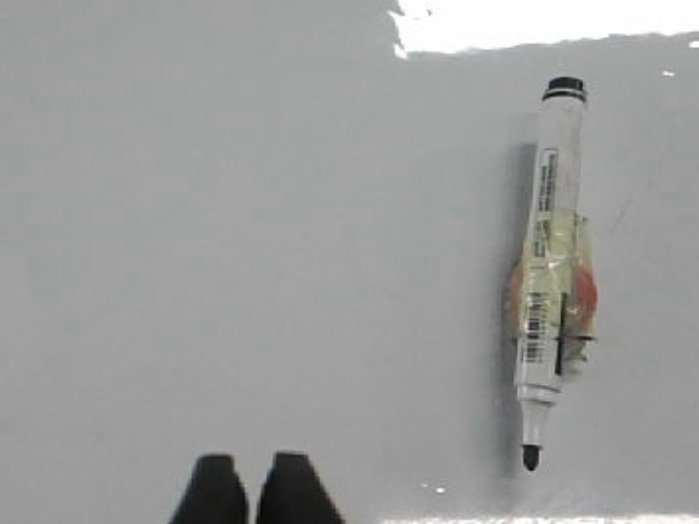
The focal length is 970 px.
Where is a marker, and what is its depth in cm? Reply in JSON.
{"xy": [547, 285], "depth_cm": 32.4}
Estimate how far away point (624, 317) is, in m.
0.344
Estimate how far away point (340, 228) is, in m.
0.361
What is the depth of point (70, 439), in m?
0.339
